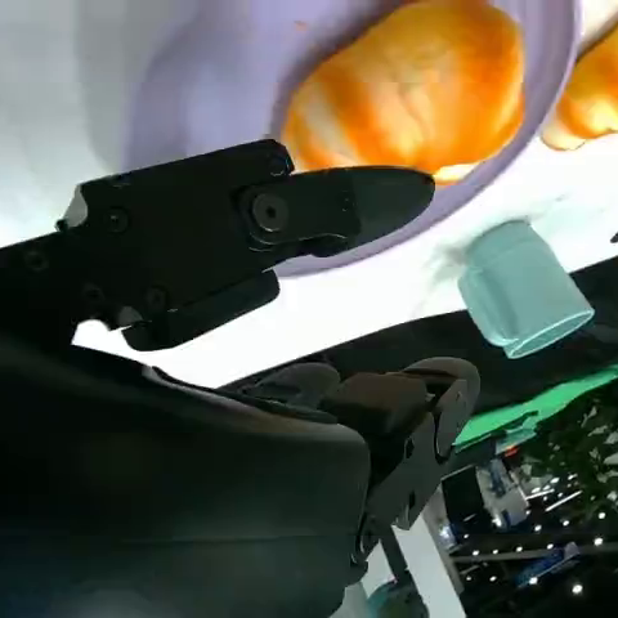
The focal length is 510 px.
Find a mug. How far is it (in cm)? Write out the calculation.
Position in the image: (524, 289)
Opposite edges: (479, 237), (552, 342)
Span in pixels = √((552 - 479)² + (342 - 237)²) = 128 px
Real span ≈ 10.8 cm
Distance = focal length × real span / span in pixels = 510 × 10.8 / 128 = 43.0 cm
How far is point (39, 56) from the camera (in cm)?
15.0
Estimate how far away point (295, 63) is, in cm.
19.0
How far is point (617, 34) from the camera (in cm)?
25.2
